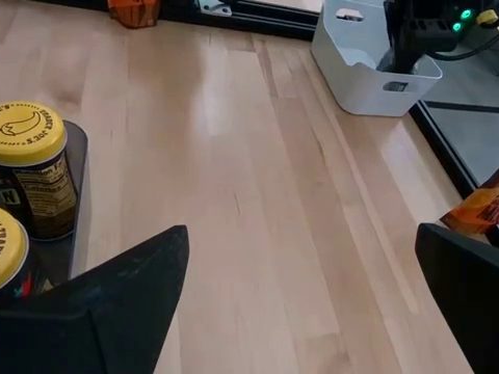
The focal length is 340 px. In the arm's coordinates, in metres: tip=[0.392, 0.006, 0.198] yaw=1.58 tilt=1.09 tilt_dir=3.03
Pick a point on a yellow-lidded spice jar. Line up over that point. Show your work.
Yellow-lidded spice jar: pixel (19, 130)
Where the gripper would land: below the image
Gap right in the image ≈ -0.149 m
Gap up in the image ≈ 0.100 m
Image right, in the arm's axes = (cos(yaw), sin(yaw)) = (cos(1.58), sin(1.58)) = (-0.009, 1.000)
Image up, in the arm's axes = (-sin(yaw), cos(yaw)) = (-1.000, -0.009)
Move = gap right · image right + gap up · image up = -0.149 · (-0.009, 1.000) + 0.100 · (-1.000, -0.009) = (-0.099, -0.150) m
Goal = tip + move = (0.392, 0.006) + (-0.099, -0.150) = (0.293, -0.144) m
Distance to move = √((-0.099)² + (-0.150)²) = 0.180 m
Lined up before moving (within 0.02 m)? 0.180 ≥ 0.02, so no
